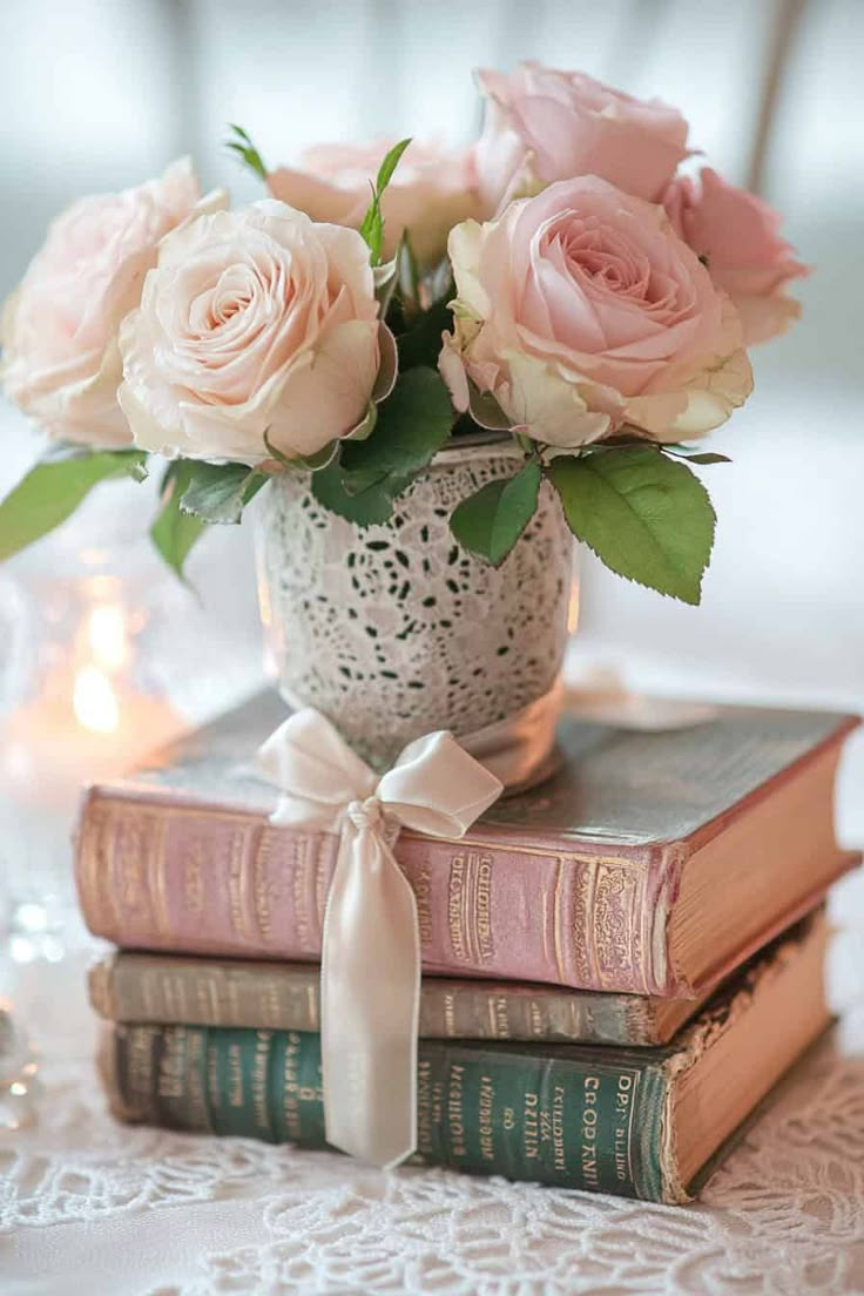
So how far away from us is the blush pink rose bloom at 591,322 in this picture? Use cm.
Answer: approximately 67.7 centimetres
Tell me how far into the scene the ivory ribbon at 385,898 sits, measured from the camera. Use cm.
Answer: approximately 72.9 centimetres
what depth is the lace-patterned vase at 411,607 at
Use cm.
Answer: approximately 74.2 centimetres
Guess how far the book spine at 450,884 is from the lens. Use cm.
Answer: approximately 73.0 centimetres
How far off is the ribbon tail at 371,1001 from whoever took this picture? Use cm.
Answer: approximately 73.3 centimetres
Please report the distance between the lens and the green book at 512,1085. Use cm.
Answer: approximately 73.2 centimetres
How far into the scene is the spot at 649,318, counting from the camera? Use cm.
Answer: approximately 68.3 centimetres
